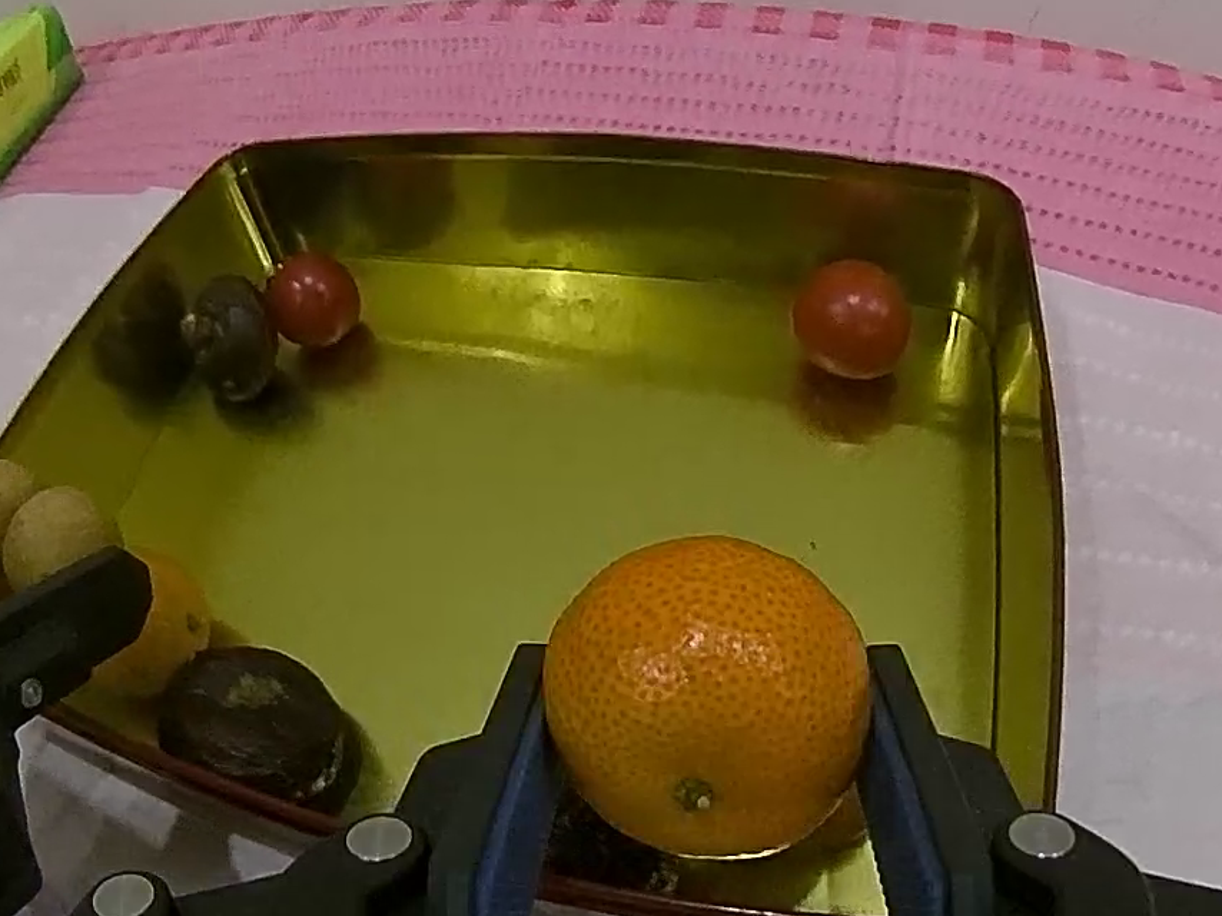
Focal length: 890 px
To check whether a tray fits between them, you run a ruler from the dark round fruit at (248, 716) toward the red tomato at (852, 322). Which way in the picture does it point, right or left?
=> right
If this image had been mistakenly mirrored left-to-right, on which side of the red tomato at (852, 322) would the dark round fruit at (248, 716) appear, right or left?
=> right
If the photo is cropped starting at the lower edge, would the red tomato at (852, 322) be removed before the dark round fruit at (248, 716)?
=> no
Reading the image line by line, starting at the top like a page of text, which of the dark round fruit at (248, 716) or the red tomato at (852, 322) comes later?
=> the dark round fruit
